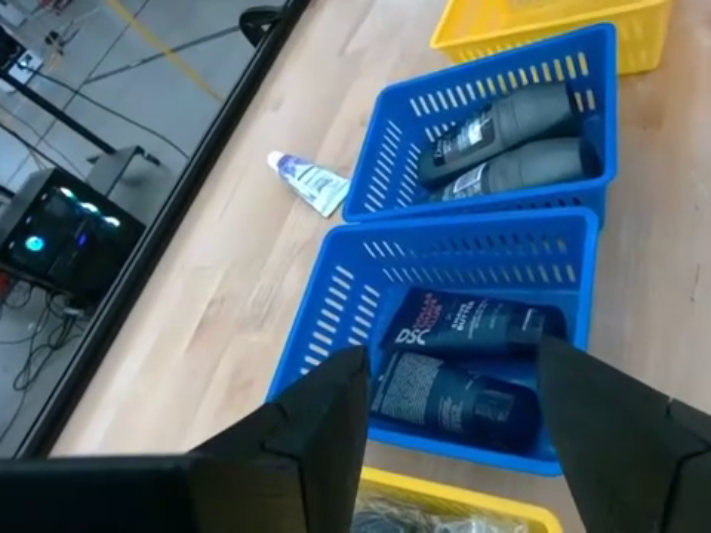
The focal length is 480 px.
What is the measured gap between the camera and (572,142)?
23.7 cm

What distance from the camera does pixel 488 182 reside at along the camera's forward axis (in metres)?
0.262

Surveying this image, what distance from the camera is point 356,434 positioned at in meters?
0.087

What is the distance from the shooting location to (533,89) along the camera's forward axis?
0.892ft

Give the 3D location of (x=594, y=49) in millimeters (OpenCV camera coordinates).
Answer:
(134, -122, 255)

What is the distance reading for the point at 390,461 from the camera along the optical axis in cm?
25.5

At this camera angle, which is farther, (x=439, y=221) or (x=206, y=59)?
(x=206, y=59)

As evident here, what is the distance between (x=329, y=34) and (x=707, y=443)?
1.913ft

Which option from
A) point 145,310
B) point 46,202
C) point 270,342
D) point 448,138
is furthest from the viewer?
point 46,202

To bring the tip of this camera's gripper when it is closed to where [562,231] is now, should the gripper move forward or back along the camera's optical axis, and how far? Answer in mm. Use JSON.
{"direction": "forward", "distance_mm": 102}

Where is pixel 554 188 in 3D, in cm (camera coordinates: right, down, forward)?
(9.1, -3.6, 21.1)

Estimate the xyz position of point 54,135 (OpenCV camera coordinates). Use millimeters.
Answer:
(-2090, -914, 3570)

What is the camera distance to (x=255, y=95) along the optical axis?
581 mm

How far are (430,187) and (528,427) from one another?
176mm

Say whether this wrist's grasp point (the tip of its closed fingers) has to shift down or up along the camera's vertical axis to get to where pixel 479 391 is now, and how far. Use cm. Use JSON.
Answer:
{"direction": "down", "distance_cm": 3.7}

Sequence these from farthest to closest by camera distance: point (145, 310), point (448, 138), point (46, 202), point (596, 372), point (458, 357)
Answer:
1. point (46, 202)
2. point (145, 310)
3. point (448, 138)
4. point (458, 357)
5. point (596, 372)

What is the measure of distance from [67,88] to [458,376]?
535.7cm

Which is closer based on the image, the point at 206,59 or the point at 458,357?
the point at 458,357

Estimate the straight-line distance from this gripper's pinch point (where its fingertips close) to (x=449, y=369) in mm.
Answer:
135

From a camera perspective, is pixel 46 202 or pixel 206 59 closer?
pixel 46 202

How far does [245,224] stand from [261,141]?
0.367 feet

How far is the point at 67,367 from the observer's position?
464 millimetres

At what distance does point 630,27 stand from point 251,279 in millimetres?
316

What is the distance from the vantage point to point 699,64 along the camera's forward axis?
265 millimetres

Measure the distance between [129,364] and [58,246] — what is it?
2.125 meters

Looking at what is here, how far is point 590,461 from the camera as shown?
0.077 meters

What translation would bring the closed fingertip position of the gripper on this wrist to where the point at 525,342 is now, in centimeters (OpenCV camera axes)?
(5.7, 1.5, 10.7)
